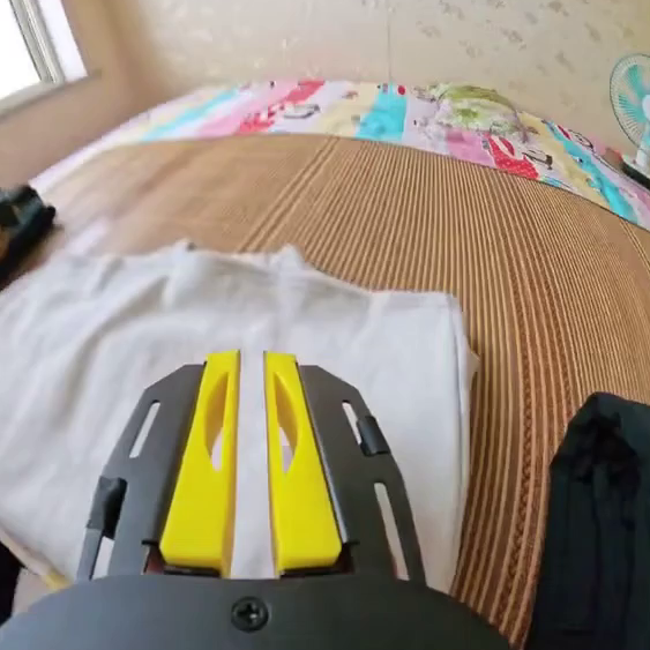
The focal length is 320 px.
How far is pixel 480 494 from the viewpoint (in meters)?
0.201

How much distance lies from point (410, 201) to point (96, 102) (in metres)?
1.652

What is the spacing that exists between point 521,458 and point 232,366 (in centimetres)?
23.5

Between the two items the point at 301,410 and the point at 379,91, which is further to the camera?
the point at 379,91

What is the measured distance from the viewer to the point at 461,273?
0.362 m

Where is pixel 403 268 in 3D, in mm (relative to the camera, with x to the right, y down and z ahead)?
(88, -63, 360)

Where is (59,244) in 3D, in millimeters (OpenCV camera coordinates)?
(-450, -160, 430)

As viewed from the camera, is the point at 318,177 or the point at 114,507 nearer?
the point at 114,507

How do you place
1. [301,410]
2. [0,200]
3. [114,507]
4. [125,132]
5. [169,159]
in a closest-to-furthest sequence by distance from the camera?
[114,507] < [301,410] < [0,200] < [169,159] < [125,132]

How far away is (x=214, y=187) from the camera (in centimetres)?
50.3

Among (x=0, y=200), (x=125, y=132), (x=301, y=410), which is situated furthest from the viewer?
(x=125, y=132)

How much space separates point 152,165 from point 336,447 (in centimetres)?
75.8

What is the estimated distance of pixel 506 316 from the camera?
0.320 metres

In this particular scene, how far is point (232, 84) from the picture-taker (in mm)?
1262

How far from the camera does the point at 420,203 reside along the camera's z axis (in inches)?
18.37

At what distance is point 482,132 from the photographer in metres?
0.796

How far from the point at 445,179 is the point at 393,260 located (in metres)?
0.288

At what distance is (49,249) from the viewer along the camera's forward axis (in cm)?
42.3

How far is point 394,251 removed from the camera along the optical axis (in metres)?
0.379

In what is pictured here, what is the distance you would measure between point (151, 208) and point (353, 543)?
0.557 metres

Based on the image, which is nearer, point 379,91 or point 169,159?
point 169,159

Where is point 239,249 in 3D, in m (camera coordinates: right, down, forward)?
(-0.099, -0.092, 0.376)
